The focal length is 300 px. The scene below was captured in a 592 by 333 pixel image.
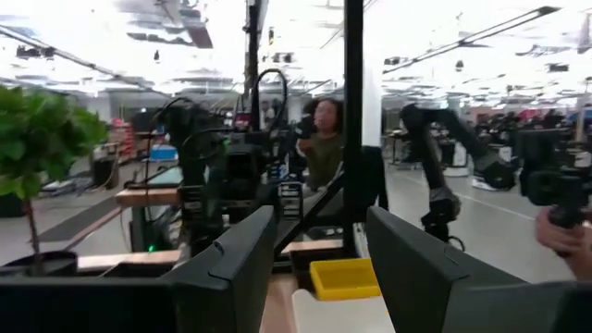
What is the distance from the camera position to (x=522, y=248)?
2.937 metres

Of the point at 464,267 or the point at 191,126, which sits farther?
the point at 191,126

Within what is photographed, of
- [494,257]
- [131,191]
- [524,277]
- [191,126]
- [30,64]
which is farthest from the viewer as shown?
[30,64]

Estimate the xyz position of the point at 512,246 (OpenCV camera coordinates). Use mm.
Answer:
(2168, 779, 2989)

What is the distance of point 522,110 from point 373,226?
5.822m

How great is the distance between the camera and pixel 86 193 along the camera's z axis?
4706 millimetres

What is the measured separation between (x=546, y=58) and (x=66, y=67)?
7248mm

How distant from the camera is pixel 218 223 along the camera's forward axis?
445 millimetres

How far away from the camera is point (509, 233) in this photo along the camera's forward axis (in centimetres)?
332.6

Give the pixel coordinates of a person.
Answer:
(324, 142)

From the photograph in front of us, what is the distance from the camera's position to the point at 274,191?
450 mm

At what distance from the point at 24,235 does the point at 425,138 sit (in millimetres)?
3882

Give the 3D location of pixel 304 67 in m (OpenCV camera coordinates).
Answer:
(0.105, -1.562, 4.618)

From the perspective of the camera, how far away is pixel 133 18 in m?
4.334

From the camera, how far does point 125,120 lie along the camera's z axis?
4.722 metres

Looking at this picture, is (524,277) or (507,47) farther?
(507,47)

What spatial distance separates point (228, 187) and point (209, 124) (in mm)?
241

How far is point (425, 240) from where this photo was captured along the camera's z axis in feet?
0.250
